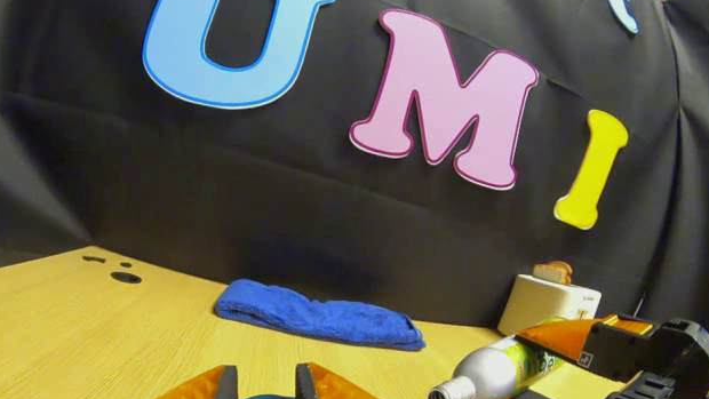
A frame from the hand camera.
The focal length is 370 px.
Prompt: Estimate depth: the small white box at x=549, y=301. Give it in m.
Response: 0.680 m

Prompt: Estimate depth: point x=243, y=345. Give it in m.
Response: 0.421 m

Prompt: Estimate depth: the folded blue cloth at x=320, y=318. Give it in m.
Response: 0.589 m

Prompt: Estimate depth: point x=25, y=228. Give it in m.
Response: 0.518 m

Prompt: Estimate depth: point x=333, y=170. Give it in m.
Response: 0.683 m

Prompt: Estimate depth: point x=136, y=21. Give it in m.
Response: 0.531 m

